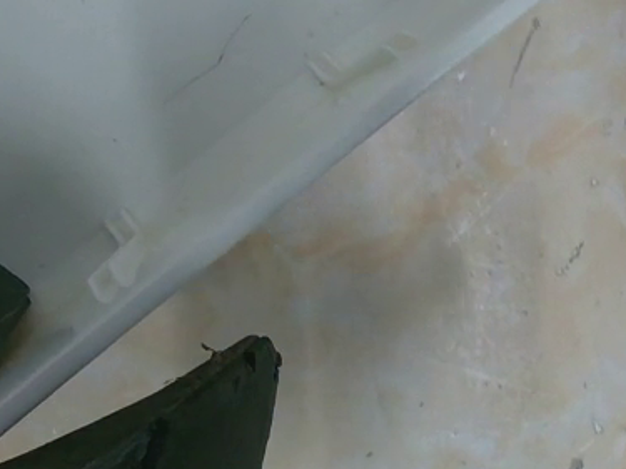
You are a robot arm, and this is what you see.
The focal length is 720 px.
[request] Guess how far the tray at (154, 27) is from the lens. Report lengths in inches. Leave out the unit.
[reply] 6
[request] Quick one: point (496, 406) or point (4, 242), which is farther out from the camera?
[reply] point (496, 406)
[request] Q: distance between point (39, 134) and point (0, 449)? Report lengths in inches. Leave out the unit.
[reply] 3
